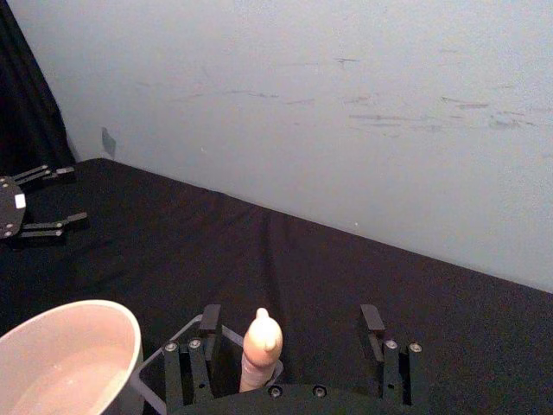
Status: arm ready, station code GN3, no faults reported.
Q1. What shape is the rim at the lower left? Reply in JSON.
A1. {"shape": "rounded"}

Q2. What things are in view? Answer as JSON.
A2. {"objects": ["pale pink bowl", "peach-coloured object with a rounded top", "black gripper fingers", "another black gripper", "black cloth", "grey wall"]}

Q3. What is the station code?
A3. The station code is GN3.

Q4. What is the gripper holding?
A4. The gripper's fingers are open and it doesn't appear to be gripping anything.

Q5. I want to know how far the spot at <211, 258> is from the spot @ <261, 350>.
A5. Somewhere around 31.1 cm.

